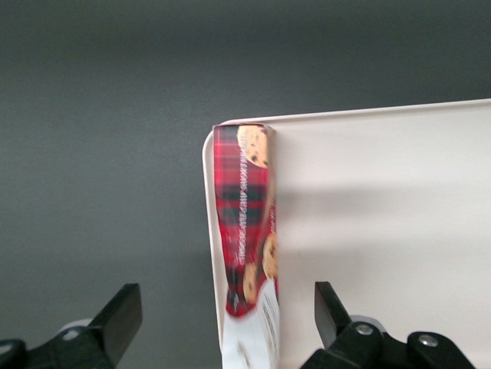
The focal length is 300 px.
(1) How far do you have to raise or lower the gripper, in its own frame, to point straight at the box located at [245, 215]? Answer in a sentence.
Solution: The gripper should go 1 in up.
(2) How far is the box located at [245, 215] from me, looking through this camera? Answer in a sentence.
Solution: It's about 9 in away.
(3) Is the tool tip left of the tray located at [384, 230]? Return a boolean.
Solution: true
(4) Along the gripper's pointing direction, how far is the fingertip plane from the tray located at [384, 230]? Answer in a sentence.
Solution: The tray located at [384, 230] is 5 in ahead.
